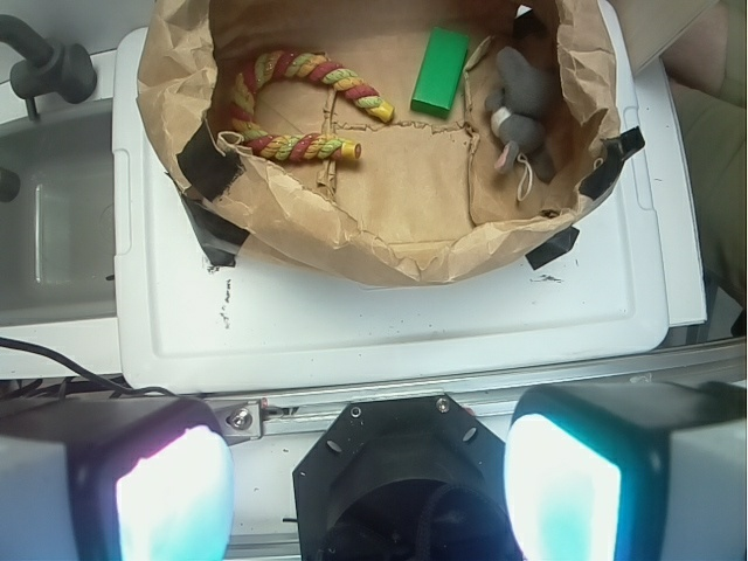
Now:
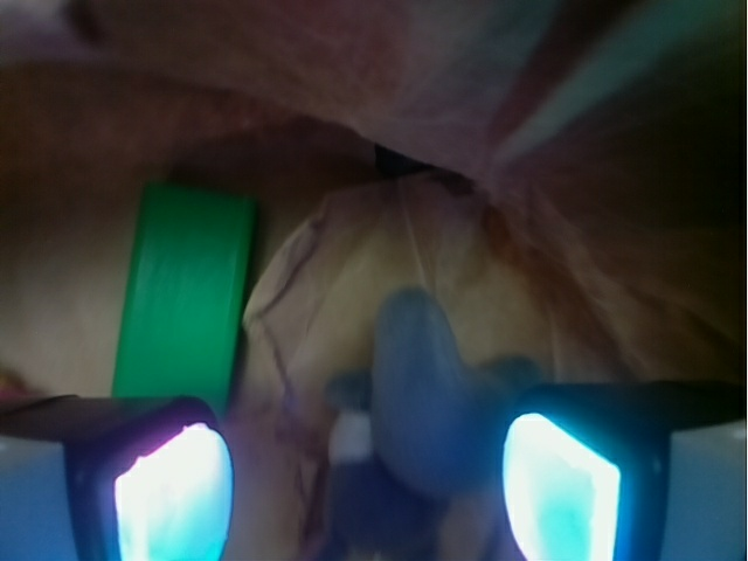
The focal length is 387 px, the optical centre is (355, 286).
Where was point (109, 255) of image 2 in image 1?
[411, 54]
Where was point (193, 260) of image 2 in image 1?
[447, 51]
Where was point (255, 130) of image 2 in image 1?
[470, 17]
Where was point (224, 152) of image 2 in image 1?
[458, 23]
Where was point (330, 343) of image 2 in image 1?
[487, 93]
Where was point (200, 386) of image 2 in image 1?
[443, 91]
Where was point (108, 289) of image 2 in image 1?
[409, 65]
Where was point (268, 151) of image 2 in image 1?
[473, 25]
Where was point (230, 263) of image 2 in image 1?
[459, 55]
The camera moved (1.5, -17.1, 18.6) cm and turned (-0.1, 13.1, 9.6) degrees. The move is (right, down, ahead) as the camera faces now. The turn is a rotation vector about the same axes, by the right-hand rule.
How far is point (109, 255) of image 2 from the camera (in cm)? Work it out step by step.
Same point in image 1: (411, 54)
Lens distortion: too large to triangulate
Depth ≈ 10.5 cm
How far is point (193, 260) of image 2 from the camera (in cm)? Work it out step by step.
Same point in image 1: (447, 51)
Lens distortion: too large to triangulate
Depth ≈ 9.6 cm
